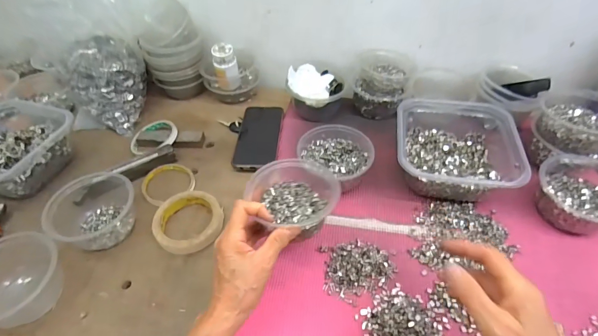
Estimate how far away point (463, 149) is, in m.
0.50
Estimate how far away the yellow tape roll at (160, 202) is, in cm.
57.0
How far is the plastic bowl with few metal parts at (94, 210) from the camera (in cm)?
50.0
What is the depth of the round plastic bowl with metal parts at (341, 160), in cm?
54.1
